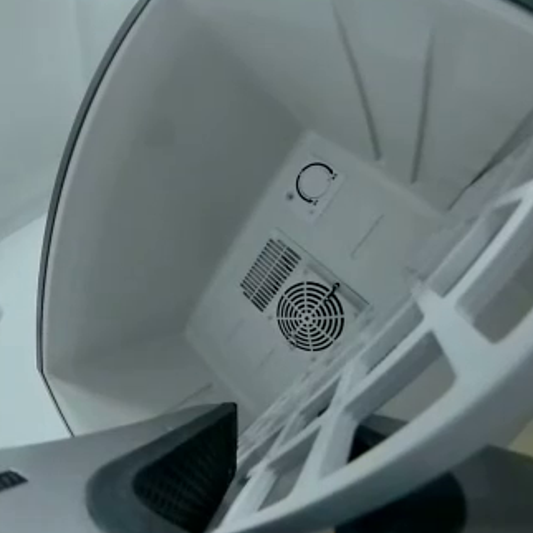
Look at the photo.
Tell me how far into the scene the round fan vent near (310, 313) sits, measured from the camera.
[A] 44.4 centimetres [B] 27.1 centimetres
[B] 27.1 centimetres
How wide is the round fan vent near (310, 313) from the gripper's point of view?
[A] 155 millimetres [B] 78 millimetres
[B] 78 millimetres
